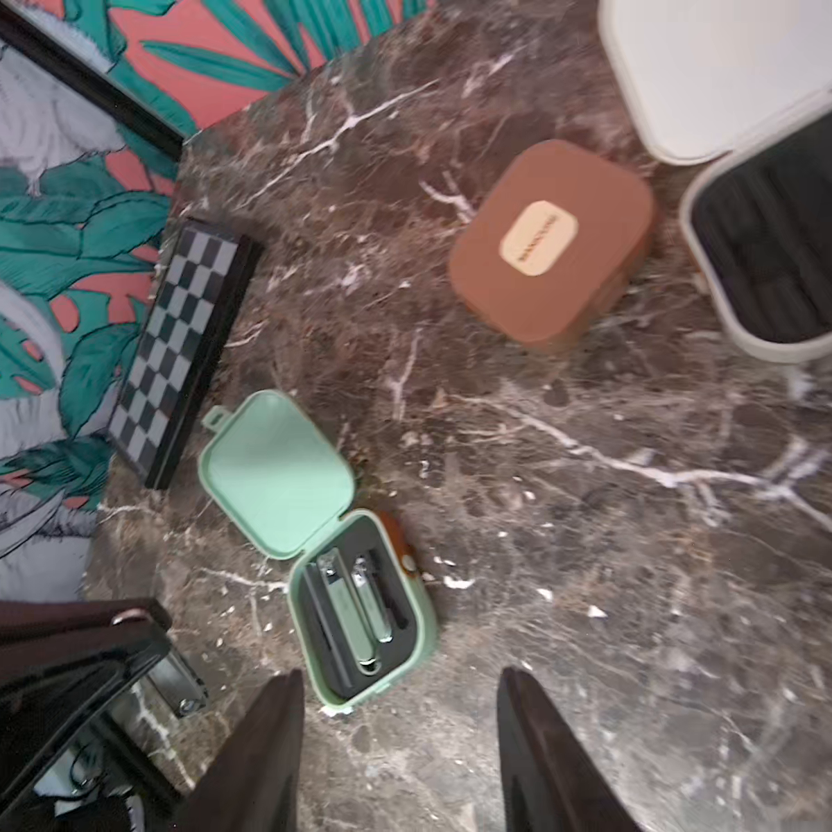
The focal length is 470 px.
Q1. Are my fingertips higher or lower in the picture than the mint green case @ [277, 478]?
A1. lower

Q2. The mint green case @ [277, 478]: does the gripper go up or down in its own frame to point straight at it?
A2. down

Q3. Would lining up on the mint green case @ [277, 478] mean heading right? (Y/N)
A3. N

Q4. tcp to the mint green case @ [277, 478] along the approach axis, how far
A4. 24.6 centimetres

